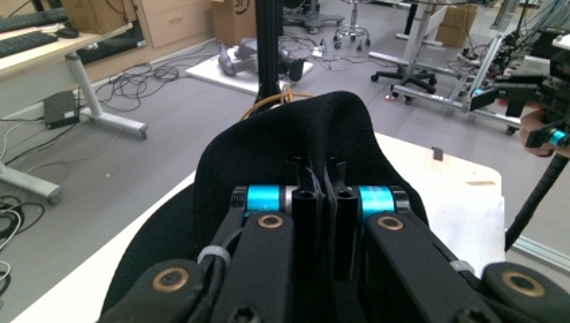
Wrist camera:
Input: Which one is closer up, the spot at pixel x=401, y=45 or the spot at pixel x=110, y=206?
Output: the spot at pixel x=110, y=206
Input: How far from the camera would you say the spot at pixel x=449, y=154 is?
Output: 1.68 m
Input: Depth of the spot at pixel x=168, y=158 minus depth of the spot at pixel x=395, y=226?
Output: 1.55 m
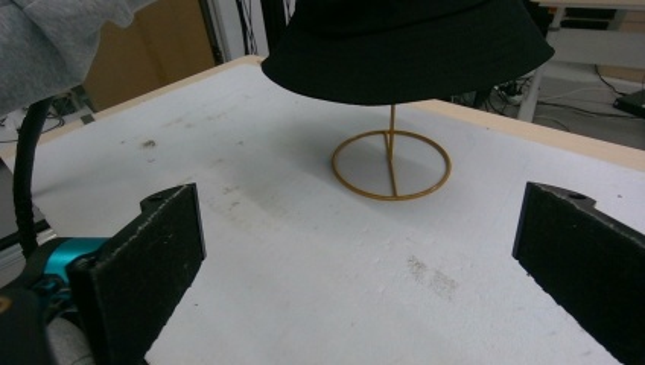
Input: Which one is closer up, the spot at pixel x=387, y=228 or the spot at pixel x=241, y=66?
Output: the spot at pixel x=387, y=228
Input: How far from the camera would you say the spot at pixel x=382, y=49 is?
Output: 0.27 m
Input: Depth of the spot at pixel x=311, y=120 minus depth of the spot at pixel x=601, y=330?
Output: 0.49 m
